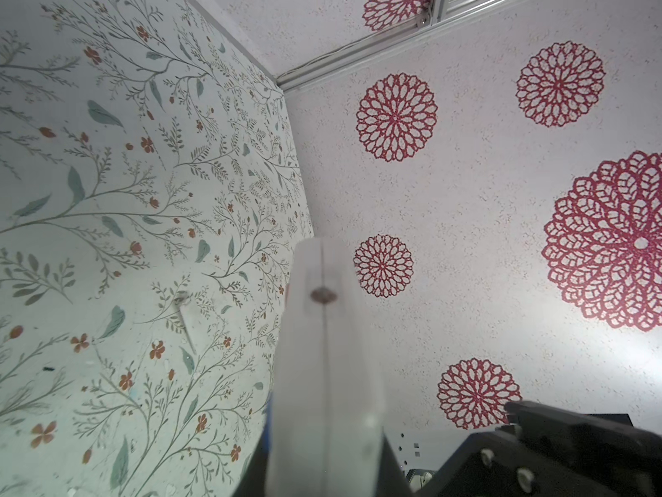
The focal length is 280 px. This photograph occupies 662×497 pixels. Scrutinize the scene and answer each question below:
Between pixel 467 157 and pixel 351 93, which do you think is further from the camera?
pixel 351 93

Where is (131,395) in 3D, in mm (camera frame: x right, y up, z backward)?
(-172, -118, -240)

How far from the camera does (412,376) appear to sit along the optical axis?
83.2cm

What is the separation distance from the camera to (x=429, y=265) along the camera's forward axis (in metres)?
0.783

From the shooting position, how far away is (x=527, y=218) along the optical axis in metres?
0.709

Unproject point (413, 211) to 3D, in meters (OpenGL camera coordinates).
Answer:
(0.221, 0.095, -0.775)

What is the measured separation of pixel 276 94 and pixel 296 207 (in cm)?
27.3

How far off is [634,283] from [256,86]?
957mm

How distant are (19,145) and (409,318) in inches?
31.67

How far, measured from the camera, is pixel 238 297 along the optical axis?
1.335 feet

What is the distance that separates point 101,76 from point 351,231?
63.3 cm

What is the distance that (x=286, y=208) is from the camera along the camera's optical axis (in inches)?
24.83

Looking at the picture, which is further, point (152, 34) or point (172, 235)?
point (152, 34)

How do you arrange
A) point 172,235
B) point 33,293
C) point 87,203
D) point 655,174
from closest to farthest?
point 33,293 → point 87,203 → point 172,235 → point 655,174

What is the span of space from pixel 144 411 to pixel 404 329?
2.263 ft

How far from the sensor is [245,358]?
396 mm

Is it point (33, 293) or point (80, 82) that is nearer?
point (33, 293)

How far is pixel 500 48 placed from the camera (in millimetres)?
673

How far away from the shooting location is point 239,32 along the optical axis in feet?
1.907

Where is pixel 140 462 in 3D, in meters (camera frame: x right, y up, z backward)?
(-0.162, -0.170, -0.238)

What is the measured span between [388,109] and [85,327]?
0.757 m

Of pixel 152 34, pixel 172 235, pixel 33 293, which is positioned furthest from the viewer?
pixel 152 34

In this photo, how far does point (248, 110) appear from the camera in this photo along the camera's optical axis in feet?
1.785
